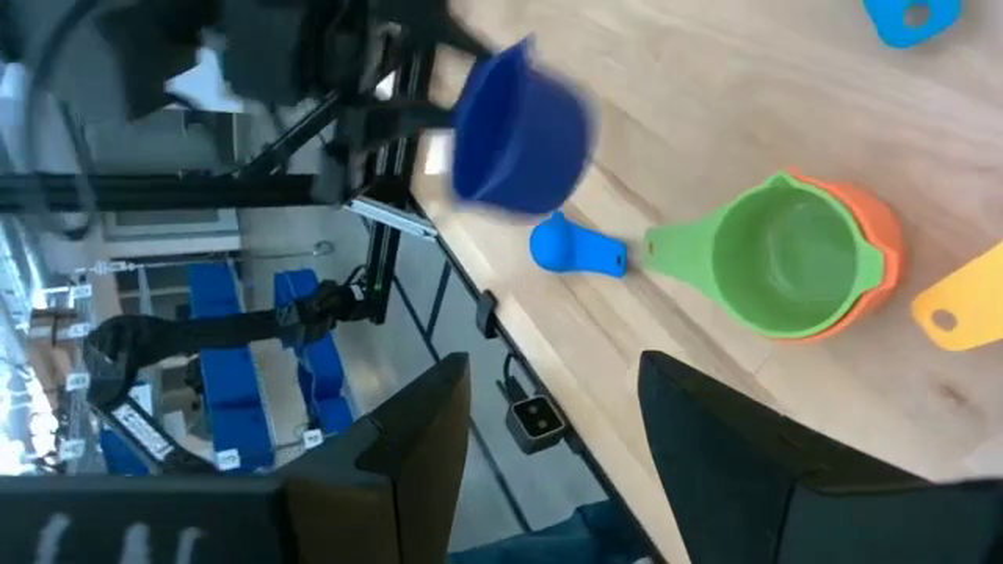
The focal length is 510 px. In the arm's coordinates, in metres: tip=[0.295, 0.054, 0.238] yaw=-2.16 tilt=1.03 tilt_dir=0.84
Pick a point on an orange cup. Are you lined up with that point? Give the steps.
Orange cup: pixel (878, 235)
Spot straight below the gripper: (949, 270)
Error right in the image ≈ -0.023 m
Error up in the image ≈ 0.012 m
Image right, in the arm's axes = (cos(yaw), sin(yaw)) = (cos(-2.16), sin(-2.16)) = (-0.556, -0.831)
Image up, in the arm's axes = (-sin(yaw), cos(yaw)) = (0.831, -0.556)
Move = error right × image right + error up × image up = -0.023 × (-0.556, -0.831) + 0.012 × (0.831, -0.556) = (0.023, 0.012) m
New position = tip + move = (0.295, 0.054) + (0.023, 0.012) = (0.318, 0.066) m
Distance to move = √(0.023² + 0.012²) = 0.026 m
Lined up (within 0.02 m)? 0.026 ≥ 0.02, so no
